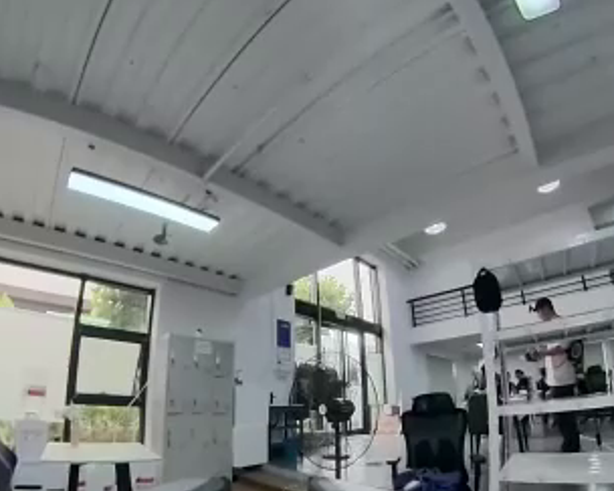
- Please report the distance between the lens and the spot at pixel (87, 435). Measure in metres. Return JSON.
- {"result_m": 2.79}
- Could you estimate how far the spot at pixel (235, 300) is from the camera, in metres? Return JSON.
- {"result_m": 4.86}
- Estimate how far from the lens the spot at pixel (368, 184) is. Measure in metres. Return JSON.
- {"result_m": 3.04}
